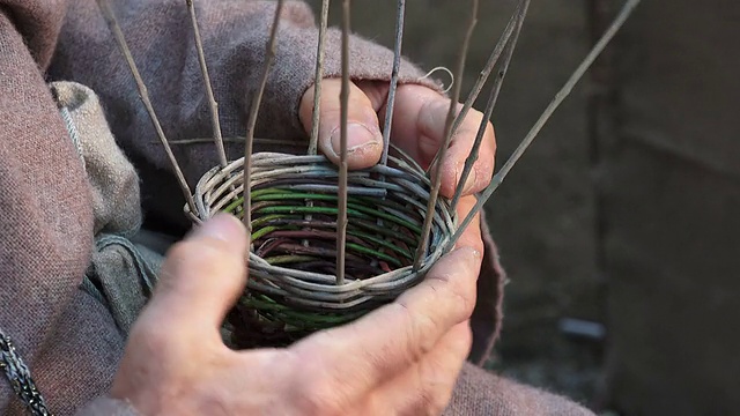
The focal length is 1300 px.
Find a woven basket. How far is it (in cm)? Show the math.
Position in the image: (312, 240)
Endpoints: (194, 220), (456, 217)
Span in pixels = √((456 - 194)² + (220 - 217)²) = 262 px
Physical span ≈ 9.2 cm
Distance from the camera = focal length × physical span / span in pixels = 1300 × 9.2 / 262 = 45.6 cm
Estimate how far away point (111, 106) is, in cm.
56.3
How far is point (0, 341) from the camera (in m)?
0.43
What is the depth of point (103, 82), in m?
0.56
